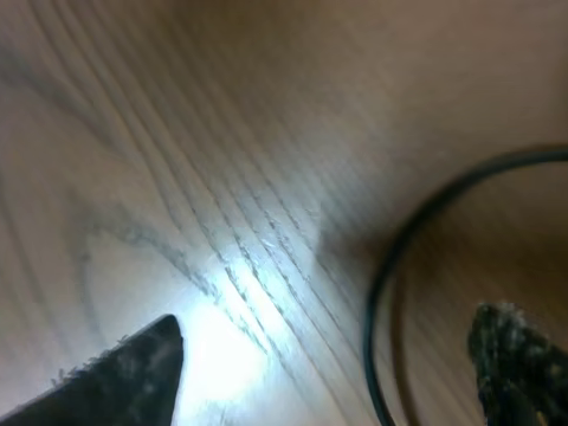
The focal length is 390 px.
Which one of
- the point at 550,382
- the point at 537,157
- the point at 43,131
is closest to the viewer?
the point at 550,382

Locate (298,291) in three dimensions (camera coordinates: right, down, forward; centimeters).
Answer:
(0.6, 3.0, 14.8)

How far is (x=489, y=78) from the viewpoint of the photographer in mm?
124

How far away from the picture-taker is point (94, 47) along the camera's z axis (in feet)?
0.547

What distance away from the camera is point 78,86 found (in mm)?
170

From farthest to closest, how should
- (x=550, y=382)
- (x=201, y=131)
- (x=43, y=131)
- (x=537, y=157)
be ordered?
1. (x=43, y=131)
2. (x=201, y=131)
3. (x=537, y=157)
4. (x=550, y=382)

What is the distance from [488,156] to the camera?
126 millimetres

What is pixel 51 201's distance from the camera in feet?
0.584

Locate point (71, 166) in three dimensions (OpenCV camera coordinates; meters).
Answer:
(-0.091, -0.020, 0.174)

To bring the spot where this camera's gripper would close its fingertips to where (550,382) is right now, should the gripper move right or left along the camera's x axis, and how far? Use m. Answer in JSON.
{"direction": "right", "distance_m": 0.038}

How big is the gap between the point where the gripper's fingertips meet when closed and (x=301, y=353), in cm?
5.8

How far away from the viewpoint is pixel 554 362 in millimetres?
66

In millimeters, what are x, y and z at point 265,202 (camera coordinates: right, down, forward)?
(-7, -4, 149)

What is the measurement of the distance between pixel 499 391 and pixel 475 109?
0.295 ft

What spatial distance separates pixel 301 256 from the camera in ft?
0.481

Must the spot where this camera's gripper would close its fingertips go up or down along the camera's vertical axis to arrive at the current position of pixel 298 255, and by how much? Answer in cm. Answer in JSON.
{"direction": "up", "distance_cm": 1.8}

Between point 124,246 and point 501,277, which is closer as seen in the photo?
point 501,277

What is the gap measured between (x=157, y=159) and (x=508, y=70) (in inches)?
5.32

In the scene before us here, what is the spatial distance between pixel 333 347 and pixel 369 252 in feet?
0.129

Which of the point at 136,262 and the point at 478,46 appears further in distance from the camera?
the point at 136,262

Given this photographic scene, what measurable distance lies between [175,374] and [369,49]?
0.394ft

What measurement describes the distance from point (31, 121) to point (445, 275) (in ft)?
0.609

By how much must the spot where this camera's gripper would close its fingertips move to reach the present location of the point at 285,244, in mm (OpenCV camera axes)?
(-7, -22, 54)

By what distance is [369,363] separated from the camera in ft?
0.460

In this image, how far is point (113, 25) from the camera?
164 millimetres

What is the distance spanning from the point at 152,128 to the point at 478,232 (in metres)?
0.132

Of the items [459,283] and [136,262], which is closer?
[459,283]
